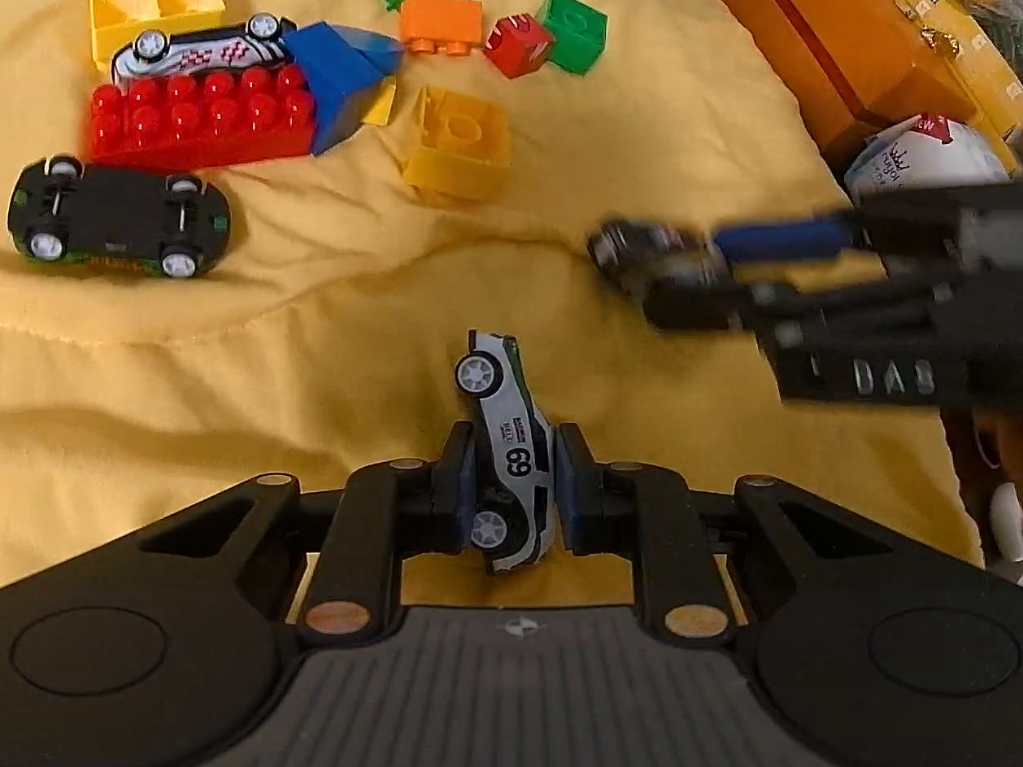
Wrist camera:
Question: To slide the white toy car at pixel [508, 440] away from the black car at pixel [118, 220], which way do I push it, right or left, from the camera's view?
(1) right (2) left
Answer: 1

Question: If you scanned the image starting at its right edge, which would you reach last, the studded red brick at pixel [207, 123] or the white toy car at pixel [508, 440]?
(1) the studded red brick (2) the white toy car
Answer: 1

Question: If sunlight bounced off a mirror at the black car at pixel [118, 220] and landed on the hollow yellow block at pixel [459, 139], which way in the frame would the reflected light travel, left or right?
(1) left (2) right
Answer: 2

Question: If the studded red brick at pixel [207, 123] slid sideways at a constant speed, which way, left or right, would get it out of the photo sooner?
(1) right (2) left
Answer: 2

